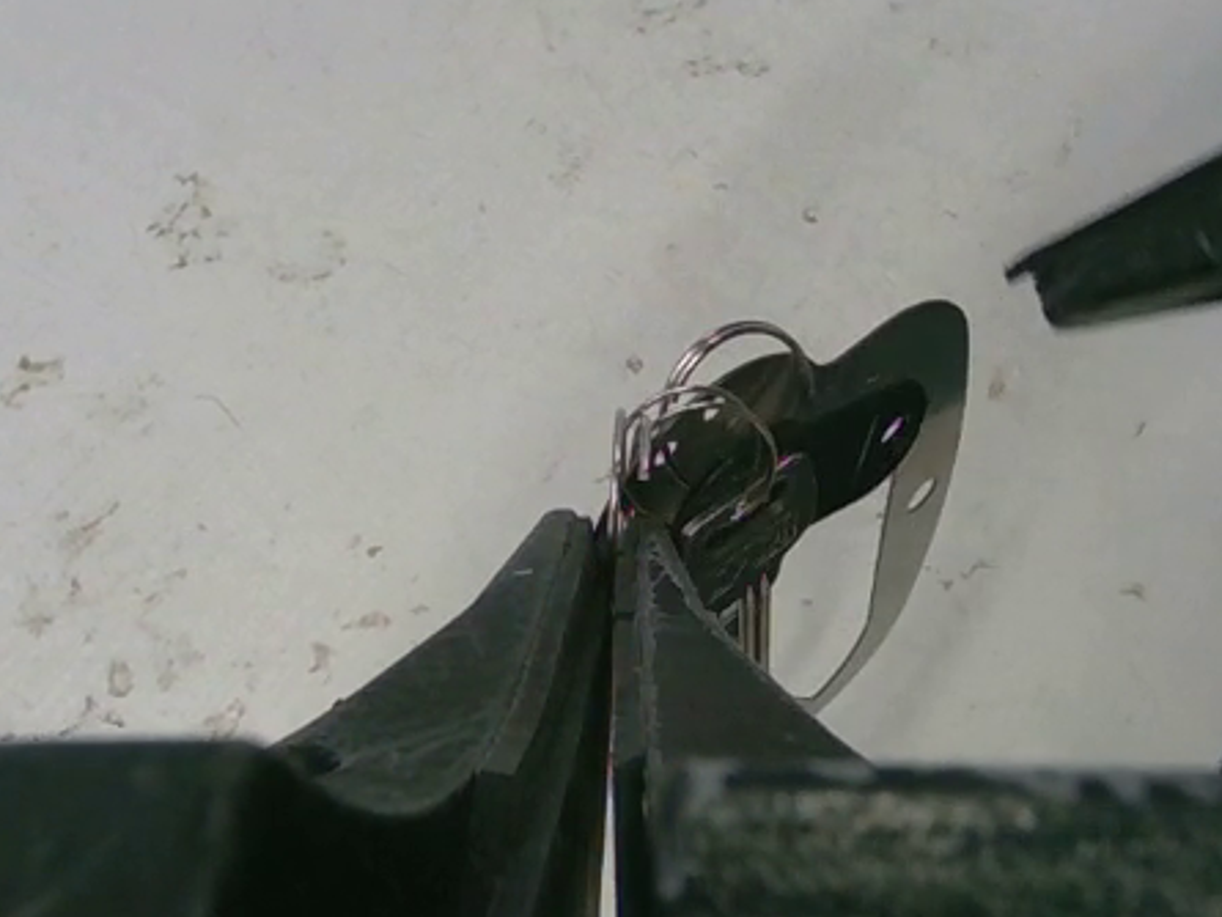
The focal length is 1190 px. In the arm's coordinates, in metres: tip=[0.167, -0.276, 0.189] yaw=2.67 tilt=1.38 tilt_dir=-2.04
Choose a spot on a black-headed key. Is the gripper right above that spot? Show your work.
Black-headed key: pixel (805, 457)
Where the gripper would land: (642, 798)
Gap right in the picture ≈ 0.025 m
Gap up in the picture ≈ 0.010 m
Picture right, in the arm's axes = (cos(yaw), sin(yaw)) = (cos(2.67), sin(2.67)) = (-0.891, 0.454)
Picture up, in the arm's axes = (-sin(yaw), cos(yaw)) = (-0.454, -0.891)
Move = gap right × picture right + gap up × picture up = 0.025 × (-0.891, 0.454) + 0.010 × (-0.454, -0.891) = (-0.027, 0.002) m
New position = tip + move = (0.167, -0.276) + (-0.027, 0.002) = (0.140, -0.274) m
Distance to move = √((-0.027)² + 0.002²) = 0.027 m
Lined up (within 0.02 m)? 0.027 ≥ 0.02, so no
